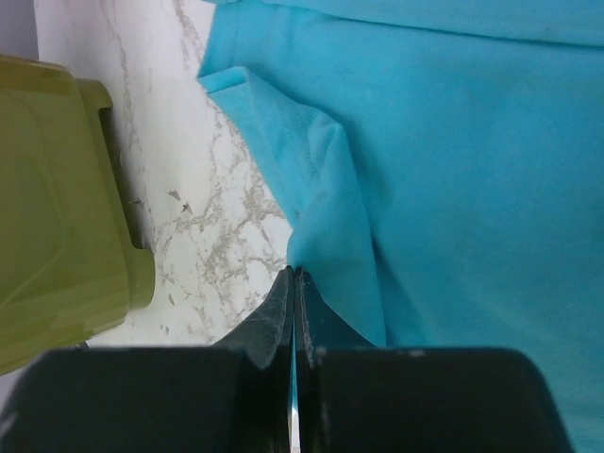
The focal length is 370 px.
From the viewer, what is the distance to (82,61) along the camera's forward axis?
0.357m

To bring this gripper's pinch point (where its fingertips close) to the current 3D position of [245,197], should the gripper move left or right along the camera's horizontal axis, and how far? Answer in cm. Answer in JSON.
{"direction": "left", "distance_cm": 3.0}

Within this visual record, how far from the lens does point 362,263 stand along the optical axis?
0.150 meters

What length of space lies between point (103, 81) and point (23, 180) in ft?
0.417

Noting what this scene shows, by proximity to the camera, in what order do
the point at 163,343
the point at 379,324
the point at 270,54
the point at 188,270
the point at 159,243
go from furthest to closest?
1. the point at 163,343
2. the point at 159,243
3. the point at 188,270
4. the point at 270,54
5. the point at 379,324

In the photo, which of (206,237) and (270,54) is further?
(206,237)

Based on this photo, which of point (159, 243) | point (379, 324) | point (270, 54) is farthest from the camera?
point (159, 243)

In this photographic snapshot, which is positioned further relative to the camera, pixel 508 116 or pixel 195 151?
pixel 195 151

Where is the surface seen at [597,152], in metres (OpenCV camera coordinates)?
(0.082, -0.021, 0.100)

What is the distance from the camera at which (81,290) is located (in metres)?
0.270

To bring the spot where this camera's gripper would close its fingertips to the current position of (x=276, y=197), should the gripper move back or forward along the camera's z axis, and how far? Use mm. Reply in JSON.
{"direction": "forward", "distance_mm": 36}

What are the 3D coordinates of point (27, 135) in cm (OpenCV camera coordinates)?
(-19.6, -6.6, 26.3)

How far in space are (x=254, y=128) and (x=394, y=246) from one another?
0.092 metres

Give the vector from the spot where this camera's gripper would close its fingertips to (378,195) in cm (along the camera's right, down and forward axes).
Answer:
(3.4, -3.3, 0.0)

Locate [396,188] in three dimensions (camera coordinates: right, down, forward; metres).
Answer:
(0.037, -0.015, 0.143)

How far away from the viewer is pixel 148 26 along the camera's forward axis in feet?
0.852

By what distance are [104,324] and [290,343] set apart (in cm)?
27.8

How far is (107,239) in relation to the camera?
11.30 inches

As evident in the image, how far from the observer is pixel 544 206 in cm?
11.1

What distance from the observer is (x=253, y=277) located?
0.222m

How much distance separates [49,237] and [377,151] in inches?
9.34

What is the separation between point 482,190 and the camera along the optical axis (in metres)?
0.122

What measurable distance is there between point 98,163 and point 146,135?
50 mm

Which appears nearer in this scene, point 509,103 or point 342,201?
point 509,103

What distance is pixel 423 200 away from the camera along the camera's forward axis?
13.7 cm

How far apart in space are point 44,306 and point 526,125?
0.296 m

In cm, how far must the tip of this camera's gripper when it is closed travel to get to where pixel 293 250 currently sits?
1.1
